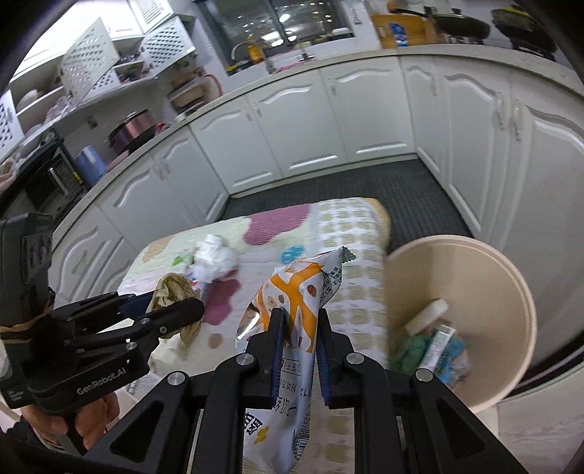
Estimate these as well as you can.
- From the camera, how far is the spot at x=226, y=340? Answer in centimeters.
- It's roughly 25 centimeters from the lens.
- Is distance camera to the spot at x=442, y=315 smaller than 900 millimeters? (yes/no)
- Yes.
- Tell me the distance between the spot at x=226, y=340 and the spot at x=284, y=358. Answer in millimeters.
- Close to 165 millimeters.
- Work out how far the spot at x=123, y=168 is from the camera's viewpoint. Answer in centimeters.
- 75 centimeters.
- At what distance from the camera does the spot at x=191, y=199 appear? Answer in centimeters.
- The camera is 125 centimeters from the spot at x=191, y=199.
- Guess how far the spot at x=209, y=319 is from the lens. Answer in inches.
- 11 inches.
